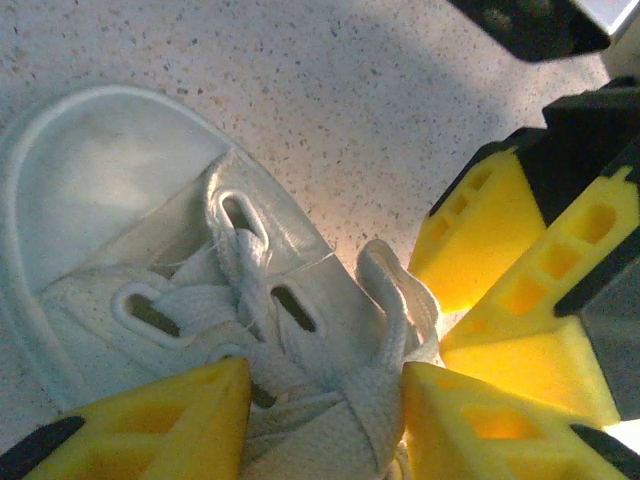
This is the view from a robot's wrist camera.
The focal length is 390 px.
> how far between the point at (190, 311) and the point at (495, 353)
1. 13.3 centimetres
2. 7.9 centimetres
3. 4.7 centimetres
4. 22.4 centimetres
2. 7.9 centimetres
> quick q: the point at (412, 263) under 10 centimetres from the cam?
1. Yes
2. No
2. No
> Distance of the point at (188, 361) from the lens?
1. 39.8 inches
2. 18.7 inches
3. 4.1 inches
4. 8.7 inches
3. 4.1 inches
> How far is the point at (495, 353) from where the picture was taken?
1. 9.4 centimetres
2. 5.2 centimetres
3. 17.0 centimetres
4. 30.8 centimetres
1. 9.4 centimetres
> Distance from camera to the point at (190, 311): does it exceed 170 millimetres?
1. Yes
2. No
2. No
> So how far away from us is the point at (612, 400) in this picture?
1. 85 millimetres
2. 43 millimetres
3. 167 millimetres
1. 85 millimetres
